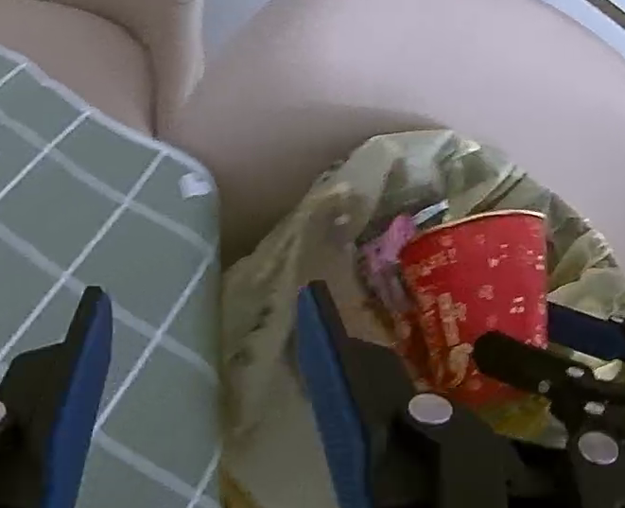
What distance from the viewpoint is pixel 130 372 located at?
227 mm

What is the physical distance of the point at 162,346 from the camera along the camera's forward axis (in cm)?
23.7

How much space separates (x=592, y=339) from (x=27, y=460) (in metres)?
0.259

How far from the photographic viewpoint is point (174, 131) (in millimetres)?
293

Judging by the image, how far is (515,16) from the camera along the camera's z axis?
30.2 centimetres

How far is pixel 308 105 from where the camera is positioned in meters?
0.288

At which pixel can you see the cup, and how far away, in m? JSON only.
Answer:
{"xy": [476, 306], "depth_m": 0.255}

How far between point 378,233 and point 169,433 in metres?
0.149

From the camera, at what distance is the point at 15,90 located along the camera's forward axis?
26.4cm

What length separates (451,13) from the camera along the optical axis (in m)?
0.290

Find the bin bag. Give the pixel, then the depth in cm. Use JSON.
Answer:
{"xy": [301, 240], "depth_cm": 24.8}

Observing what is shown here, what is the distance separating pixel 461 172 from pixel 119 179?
19.8 cm

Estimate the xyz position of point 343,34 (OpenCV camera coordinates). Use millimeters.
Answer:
(18, -107, 275)

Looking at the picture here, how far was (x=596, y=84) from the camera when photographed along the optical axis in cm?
32.7

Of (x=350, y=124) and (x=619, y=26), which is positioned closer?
(x=350, y=124)

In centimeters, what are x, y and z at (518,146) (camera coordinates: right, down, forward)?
(13.0, -6.2, 34.4)

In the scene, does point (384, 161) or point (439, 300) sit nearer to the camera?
point (439, 300)

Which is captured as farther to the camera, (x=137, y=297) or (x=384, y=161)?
(x=384, y=161)

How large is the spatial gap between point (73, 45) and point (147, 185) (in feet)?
1.932
